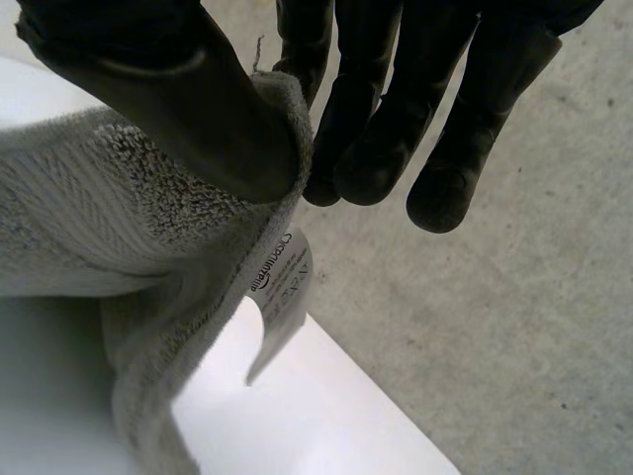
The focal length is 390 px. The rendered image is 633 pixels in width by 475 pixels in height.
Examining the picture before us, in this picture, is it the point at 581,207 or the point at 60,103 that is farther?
the point at 60,103

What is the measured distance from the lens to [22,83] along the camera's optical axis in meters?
0.755

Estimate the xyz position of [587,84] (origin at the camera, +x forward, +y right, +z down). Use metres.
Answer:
(0.585, 0.417, -0.227)

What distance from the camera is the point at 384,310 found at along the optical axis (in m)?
0.720

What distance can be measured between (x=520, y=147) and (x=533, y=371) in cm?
36.4

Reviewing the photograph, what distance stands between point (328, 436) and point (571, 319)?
41.7 centimetres

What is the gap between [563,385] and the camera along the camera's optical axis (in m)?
0.615

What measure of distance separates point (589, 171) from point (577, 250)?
0.122 meters

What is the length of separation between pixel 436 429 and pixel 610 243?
0.420 m

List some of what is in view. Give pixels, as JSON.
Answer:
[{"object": "white label", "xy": [281, 282]}]

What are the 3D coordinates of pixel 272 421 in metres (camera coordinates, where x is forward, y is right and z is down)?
(0.506, -0.053, 0.244)

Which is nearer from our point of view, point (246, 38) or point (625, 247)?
point (625, 247)

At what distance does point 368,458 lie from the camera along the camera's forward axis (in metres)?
0.550

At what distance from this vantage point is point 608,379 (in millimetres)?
591

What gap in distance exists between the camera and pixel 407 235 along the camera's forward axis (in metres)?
0.697

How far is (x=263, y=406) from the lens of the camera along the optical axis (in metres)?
0.516

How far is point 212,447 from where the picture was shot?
42.9cm
